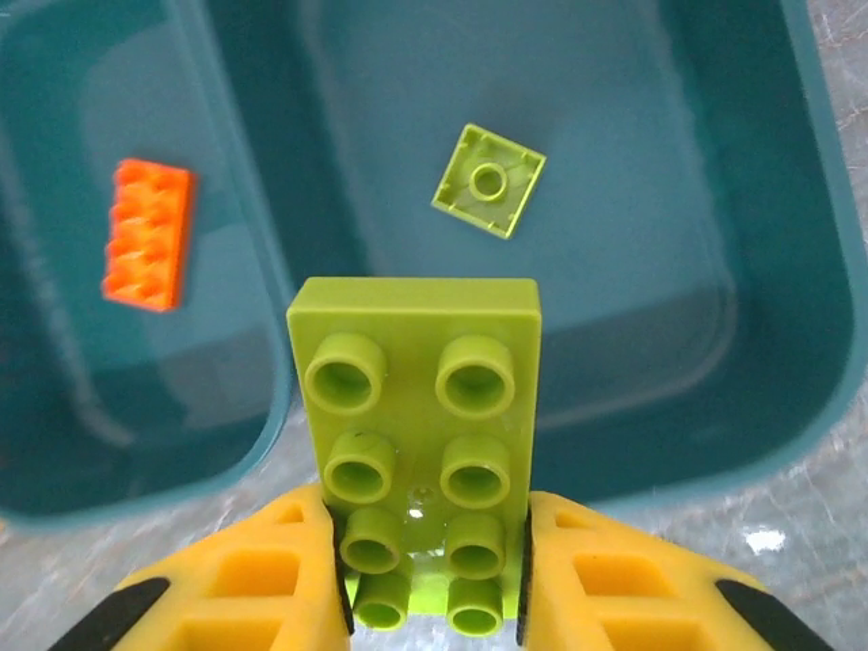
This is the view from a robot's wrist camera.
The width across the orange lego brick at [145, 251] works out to 3 cm.
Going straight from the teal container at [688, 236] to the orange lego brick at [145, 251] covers 23 cm.
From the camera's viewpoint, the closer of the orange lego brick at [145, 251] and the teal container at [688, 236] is the teal container.
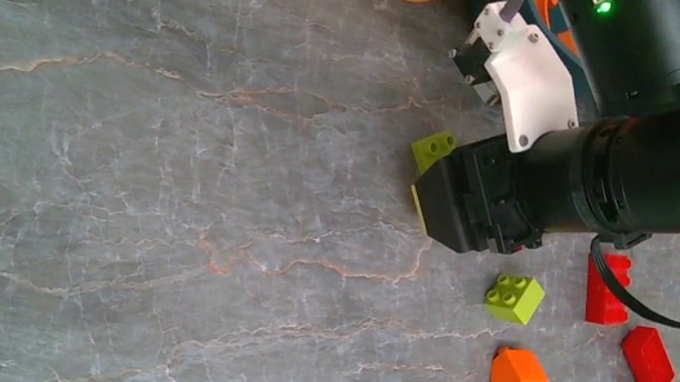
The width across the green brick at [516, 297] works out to 3 cm.
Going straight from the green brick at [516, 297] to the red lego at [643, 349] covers 19 cm.
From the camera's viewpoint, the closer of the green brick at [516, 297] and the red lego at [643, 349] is the green brick.
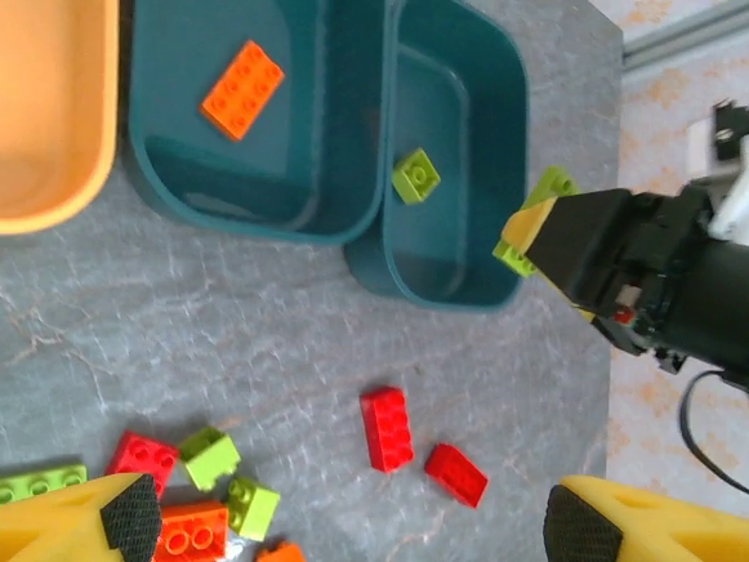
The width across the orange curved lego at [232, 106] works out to 3 cm.
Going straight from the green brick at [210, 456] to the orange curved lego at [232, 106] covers 23 cm.
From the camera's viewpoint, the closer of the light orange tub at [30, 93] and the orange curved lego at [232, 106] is the light orange tub.
